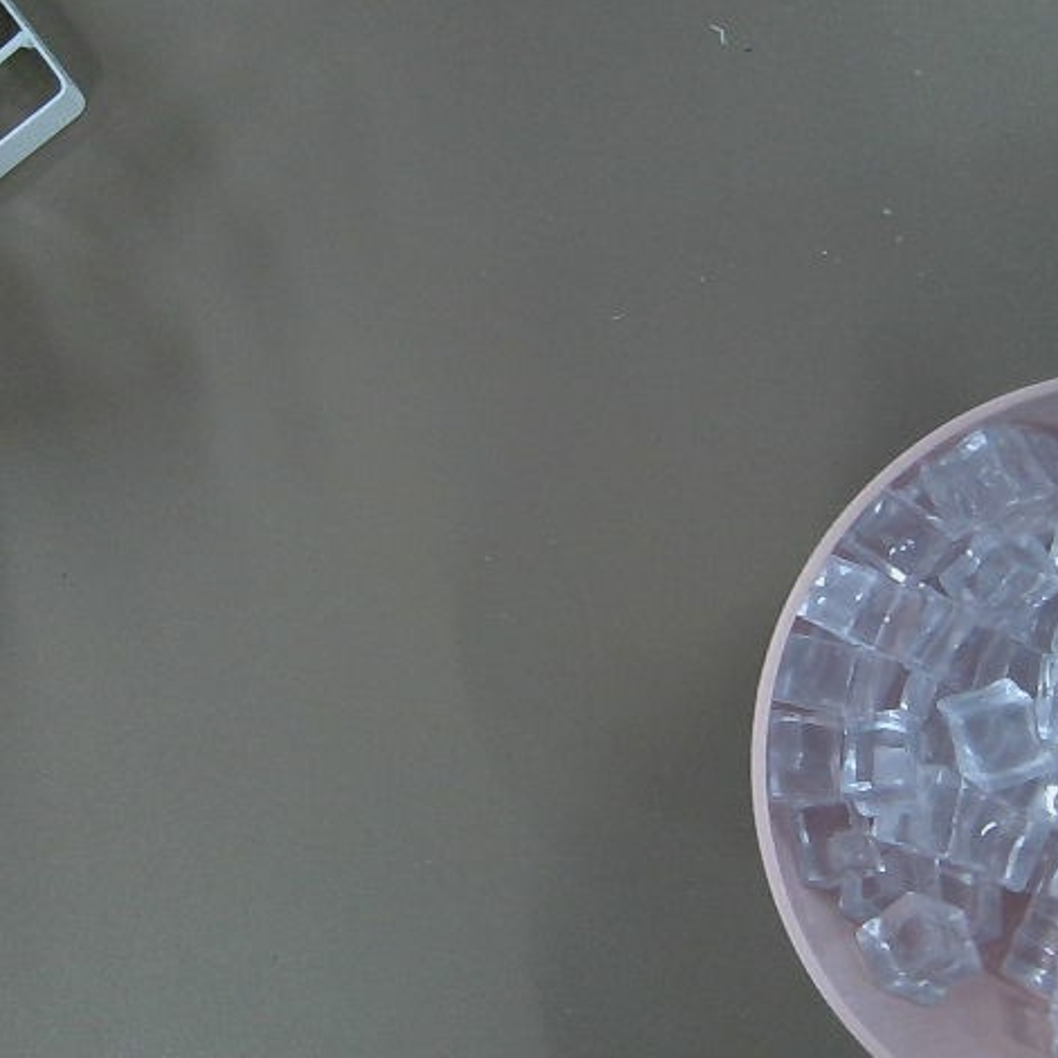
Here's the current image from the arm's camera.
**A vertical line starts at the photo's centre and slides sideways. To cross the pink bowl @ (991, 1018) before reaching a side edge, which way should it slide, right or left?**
Right

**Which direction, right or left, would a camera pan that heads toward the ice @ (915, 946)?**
Right

